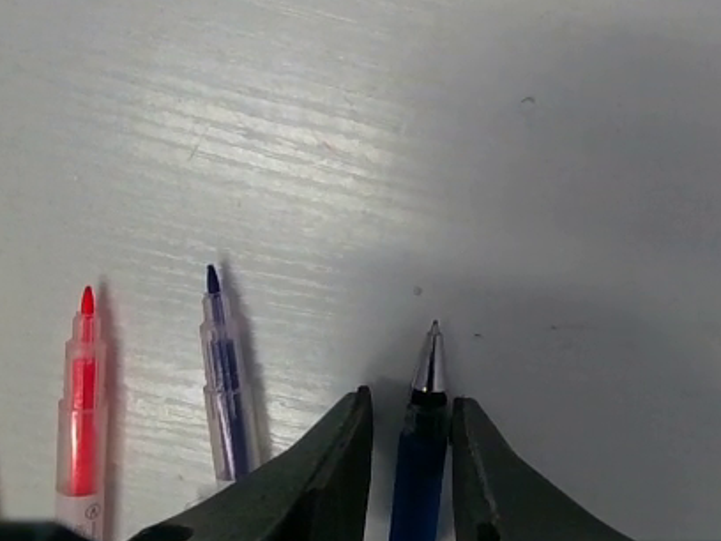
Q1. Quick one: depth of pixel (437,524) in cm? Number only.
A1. 15.3

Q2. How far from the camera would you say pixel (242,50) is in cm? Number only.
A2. 14.3

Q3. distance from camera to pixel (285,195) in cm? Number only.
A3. 14.6

